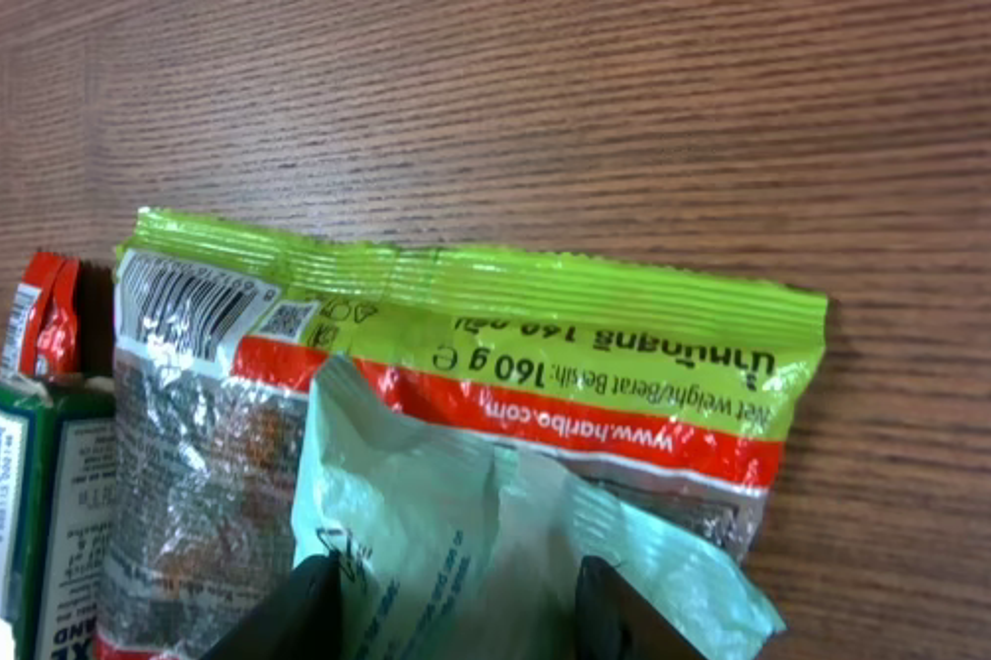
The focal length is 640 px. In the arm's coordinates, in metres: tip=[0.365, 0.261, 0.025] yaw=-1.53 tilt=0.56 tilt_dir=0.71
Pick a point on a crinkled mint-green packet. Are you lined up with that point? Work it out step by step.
Crinkled mint-green packet: at (460, 523)
Going straight down, the gripper lands at: (455, 587)
Offset right in the image ~ 0.001 m
Offset up in the image ~ 0.010 m
Image right, in the arm's axes = (cos(yaw), sin(yaw)) = (cos(-1.53), sin(-1.53)) = (0.041, -0.999)
Image up, in the arm's axes = (-sin(yaw), cos(yaw)) = (0.999, 0.041)
Move = offset right * image right + offset up * image up = 0.001 * (0.041, -0.999) + 0.010 * (0.999, 0.041) = (0.010, -0.001) m
Goal = tip + move = (0.365, 0.261) + (0.010, -0.001) = (0.375, 0.260) m
Distance to move = sqrt(0.010**2 + (-0.001)**2) = 0.010 m
Lined up (within 0.02 m)? 0.010 < 0.02, so yes
